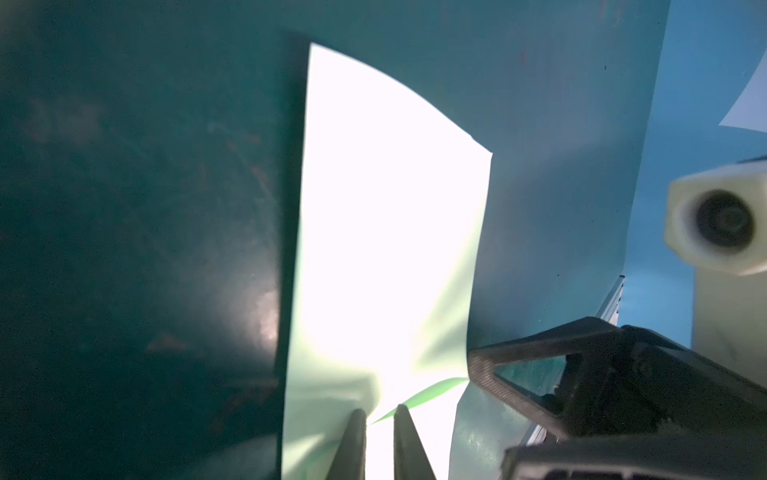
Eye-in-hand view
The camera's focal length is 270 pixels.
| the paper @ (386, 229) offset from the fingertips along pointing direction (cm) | 2.1 |
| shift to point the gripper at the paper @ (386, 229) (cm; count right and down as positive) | (+0.3, -5.5) |
